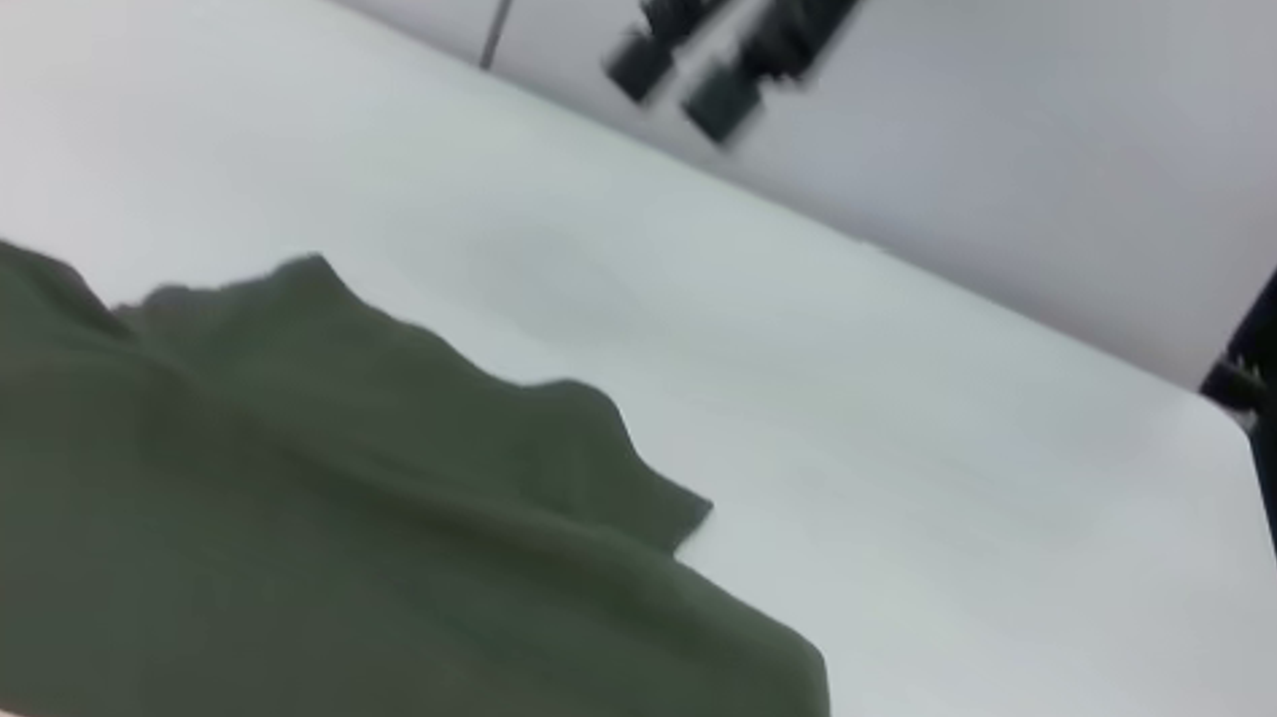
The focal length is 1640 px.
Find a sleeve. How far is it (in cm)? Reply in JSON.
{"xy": [335, 367], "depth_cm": 54.1}
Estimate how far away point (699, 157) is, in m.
0.818
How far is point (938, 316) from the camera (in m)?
0.755
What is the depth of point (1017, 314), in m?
0.794
